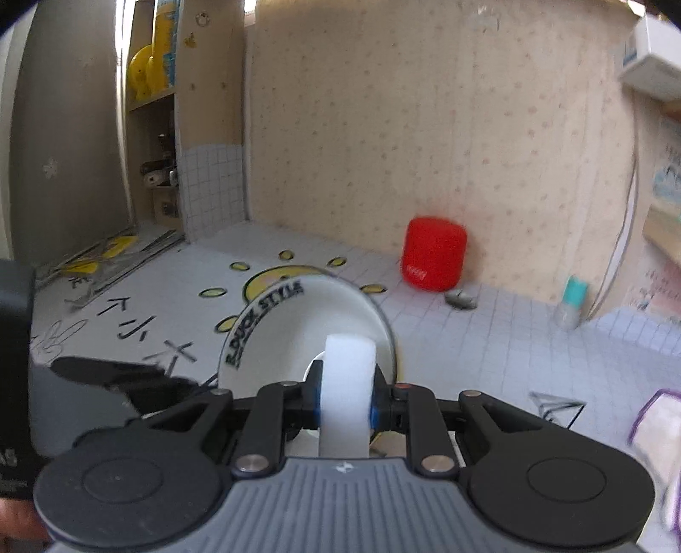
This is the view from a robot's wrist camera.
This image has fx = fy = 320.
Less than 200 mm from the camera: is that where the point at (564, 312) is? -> nope
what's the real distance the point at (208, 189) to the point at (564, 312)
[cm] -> 56.2 cm
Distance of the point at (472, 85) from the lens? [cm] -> 29.6 cm
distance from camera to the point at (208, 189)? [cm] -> 48.1 cm
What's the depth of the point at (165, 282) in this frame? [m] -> 0.374 m
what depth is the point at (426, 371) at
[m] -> 0.270 m
